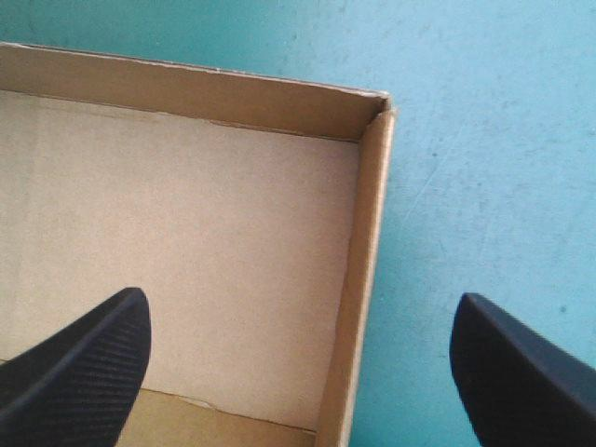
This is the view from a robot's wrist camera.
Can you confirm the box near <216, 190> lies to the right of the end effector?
no
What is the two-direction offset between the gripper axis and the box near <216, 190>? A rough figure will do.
left: 5 cm, down: 2 cm
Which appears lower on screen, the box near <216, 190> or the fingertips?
the fingertips
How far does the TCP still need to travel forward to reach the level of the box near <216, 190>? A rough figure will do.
about 17 cm
